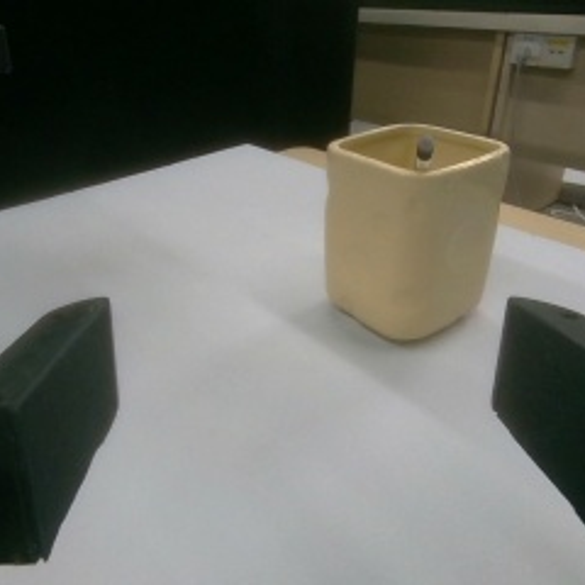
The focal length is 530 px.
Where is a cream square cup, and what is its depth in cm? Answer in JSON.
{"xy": [410, 218], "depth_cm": 27.7}
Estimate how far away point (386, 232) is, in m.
0.29
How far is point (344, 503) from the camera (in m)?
0.23
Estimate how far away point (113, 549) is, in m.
0.22
